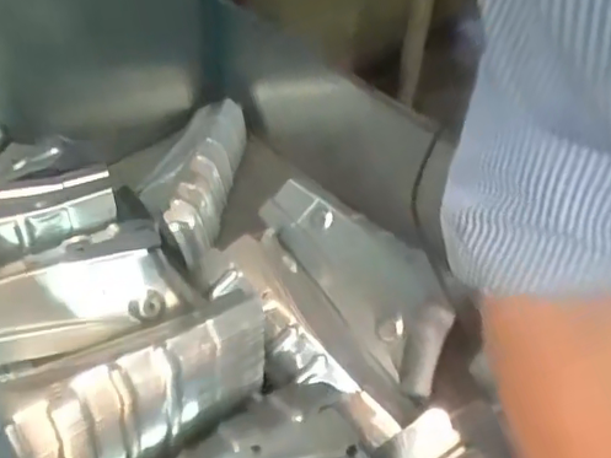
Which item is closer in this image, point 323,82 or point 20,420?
point 20,420

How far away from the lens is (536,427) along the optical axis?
0.379m

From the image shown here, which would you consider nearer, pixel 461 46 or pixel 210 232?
pixel 210 232

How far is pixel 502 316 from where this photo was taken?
0.370 m

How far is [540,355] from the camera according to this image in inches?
14.71

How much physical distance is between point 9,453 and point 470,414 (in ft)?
1.378

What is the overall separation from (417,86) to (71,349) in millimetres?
1281

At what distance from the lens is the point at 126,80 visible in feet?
3.293

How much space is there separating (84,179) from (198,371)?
0.281m

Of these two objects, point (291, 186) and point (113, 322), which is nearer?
point (113, 322)

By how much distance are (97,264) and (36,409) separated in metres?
0.179

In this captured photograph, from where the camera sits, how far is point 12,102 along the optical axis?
2.873 ft

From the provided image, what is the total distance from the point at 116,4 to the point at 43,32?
16.3 centimetres

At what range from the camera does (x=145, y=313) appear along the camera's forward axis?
0.714m

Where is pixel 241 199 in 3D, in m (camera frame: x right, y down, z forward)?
(-0.095, -0.043, 1.025)

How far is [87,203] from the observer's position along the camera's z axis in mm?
765

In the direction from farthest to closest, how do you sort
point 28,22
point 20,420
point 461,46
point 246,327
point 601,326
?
point 461,46, point 28,22, point 246,327, point 20,420, point 601,326

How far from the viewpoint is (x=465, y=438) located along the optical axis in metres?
0.671

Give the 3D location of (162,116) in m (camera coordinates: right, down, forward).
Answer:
(-0.228, -0.181, 1.093)

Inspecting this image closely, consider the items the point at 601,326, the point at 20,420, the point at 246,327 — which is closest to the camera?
the point at 601,326

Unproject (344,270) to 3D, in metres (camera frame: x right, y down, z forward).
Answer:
(0.047, 0.052, 0.878)

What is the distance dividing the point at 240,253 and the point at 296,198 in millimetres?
146

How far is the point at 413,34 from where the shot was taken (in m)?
1.675
